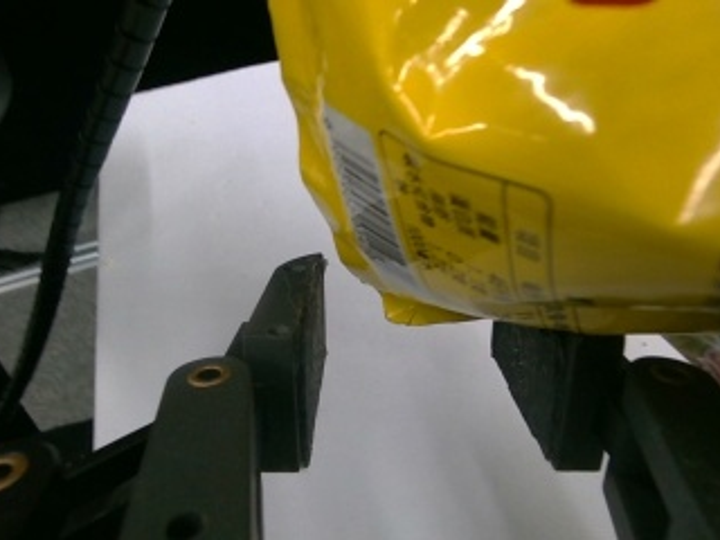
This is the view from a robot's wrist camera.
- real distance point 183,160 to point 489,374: 214 mm.
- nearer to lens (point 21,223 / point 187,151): Point 187,151.
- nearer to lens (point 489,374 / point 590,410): Point 590,410.
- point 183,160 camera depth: 292 mm.
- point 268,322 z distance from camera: 82 mm.
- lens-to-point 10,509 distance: 51 mm.
